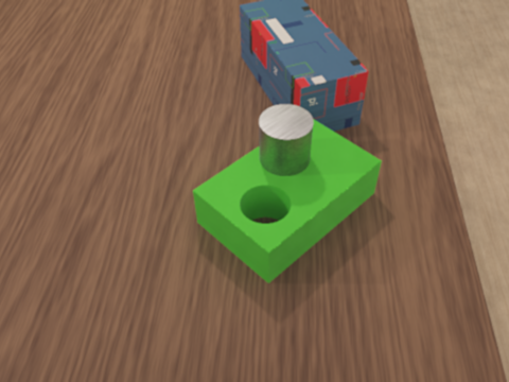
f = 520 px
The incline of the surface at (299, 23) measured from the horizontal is 0°.
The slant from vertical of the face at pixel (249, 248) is 0°.
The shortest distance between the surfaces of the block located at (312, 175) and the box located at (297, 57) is 1.0 cm.
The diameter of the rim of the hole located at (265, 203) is 4.5 cm.
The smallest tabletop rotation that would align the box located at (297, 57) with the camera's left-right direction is 69°.
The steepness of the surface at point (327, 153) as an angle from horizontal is 0°.
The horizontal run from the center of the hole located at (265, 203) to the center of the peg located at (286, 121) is 6.1 cm.
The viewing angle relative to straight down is 42°.
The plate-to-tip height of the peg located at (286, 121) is 4.6 cm.
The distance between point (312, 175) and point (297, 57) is 15.2 cm.
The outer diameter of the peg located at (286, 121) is 4.8 cm.
